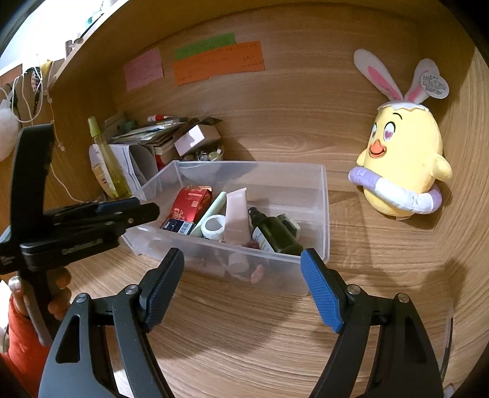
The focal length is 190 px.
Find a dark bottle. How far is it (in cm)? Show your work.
Pixel: (270, 234)
Opposite edges: (259, 245), (283, 224)
Apparent size = sqrt((283 - 259)**2 + (245 - 224)**2) = 32 px
True size ~ 3.7 cm
Distance from the camera = focal length * true size / apparent size = 190 * 3.7 / 32 = 22.0 cm
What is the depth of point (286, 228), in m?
0.227
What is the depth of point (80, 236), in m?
0.090
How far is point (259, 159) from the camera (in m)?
0.407
